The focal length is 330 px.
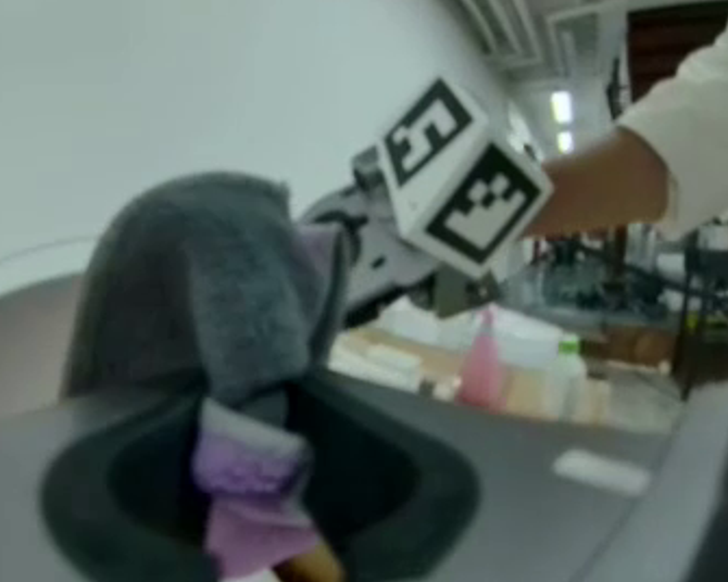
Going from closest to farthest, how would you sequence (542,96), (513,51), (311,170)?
(311,170) → (513,51) → (542,96)

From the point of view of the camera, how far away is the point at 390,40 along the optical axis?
124.2cm

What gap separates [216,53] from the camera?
0.60 m

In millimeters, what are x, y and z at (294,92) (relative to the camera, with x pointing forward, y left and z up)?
(833, 174, 577)

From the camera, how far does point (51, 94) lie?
1.089 ft

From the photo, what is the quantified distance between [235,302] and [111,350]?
0.165 feet

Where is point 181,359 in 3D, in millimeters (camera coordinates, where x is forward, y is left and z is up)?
(98, 57, -25)

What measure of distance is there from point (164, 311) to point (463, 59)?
269.7 centimetres

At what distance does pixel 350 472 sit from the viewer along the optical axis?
0.09 meters

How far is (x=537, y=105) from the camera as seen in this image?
12.655 feet

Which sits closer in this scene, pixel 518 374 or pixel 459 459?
pixel 459 459

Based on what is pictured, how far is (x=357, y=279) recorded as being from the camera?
211 mm

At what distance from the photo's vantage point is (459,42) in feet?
6.60

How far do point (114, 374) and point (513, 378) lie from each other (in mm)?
826

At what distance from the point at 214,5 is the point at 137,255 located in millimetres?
877

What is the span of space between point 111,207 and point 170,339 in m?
0.60

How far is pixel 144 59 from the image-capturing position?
0.46 metres

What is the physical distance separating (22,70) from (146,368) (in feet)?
2.18

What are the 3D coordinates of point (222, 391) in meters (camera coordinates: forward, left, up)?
(0.090, 0.039, -0.031)

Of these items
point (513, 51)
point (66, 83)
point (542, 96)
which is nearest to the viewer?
point (66, 83)

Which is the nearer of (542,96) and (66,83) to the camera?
(66,83)

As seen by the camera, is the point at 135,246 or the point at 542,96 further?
the point at 542,96

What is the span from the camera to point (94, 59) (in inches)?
14.80
